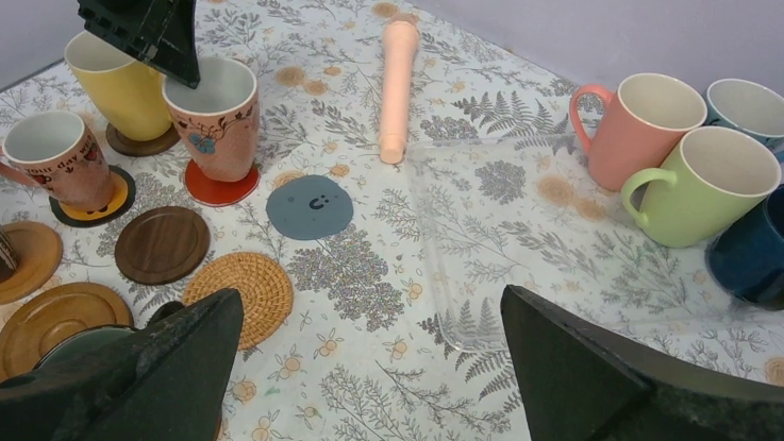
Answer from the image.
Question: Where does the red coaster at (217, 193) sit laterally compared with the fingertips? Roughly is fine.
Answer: Something like 16 cm left.

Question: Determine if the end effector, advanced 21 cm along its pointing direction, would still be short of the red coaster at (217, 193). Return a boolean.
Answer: true

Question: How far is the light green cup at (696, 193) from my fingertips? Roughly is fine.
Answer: 37 cm in a straight line.

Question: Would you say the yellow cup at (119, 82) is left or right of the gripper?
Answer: Looks like left.

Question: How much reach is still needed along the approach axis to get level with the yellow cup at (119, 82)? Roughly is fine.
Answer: About 32 cm.

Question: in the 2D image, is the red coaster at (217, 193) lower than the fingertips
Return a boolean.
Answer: False.

